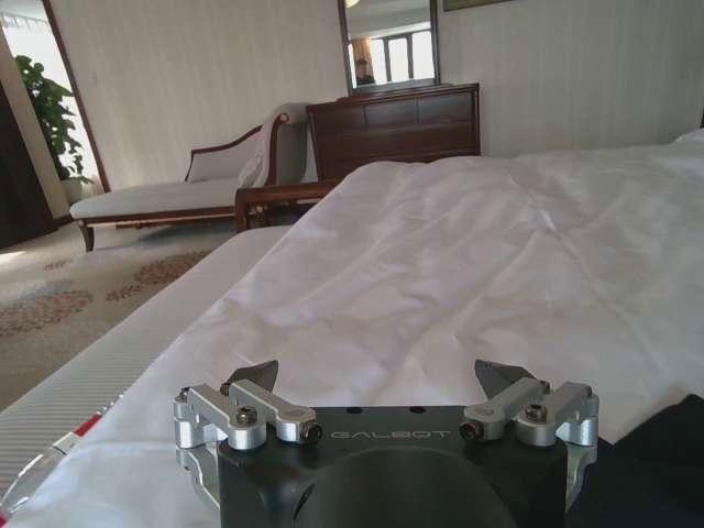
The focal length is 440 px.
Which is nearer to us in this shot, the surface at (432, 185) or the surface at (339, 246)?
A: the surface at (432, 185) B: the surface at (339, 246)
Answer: B
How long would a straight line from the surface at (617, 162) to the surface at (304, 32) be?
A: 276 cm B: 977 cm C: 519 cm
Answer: A
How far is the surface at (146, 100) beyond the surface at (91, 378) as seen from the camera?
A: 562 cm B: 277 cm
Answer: B
